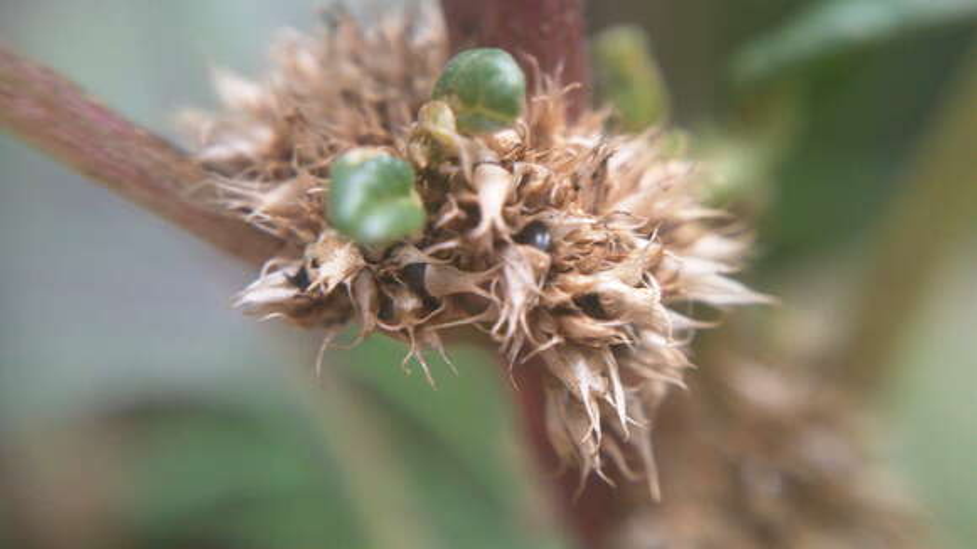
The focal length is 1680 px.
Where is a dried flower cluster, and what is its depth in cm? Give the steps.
Location: (485, 233)
Opposite edges: (223, 96), (688, 339)
Size in pixels = √((688 - 223)² + (339 - 96)²) = 525 px
Physical size ≈ 1.7 cm
Depth = focal length × physical size / size in pixels = 1680 × 1.7 / 525 = 5.4 cm
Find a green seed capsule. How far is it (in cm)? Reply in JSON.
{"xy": [374, 197], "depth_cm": 4.9}
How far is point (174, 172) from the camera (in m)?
0.056
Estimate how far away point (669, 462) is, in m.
0.075
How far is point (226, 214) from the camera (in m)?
0.056
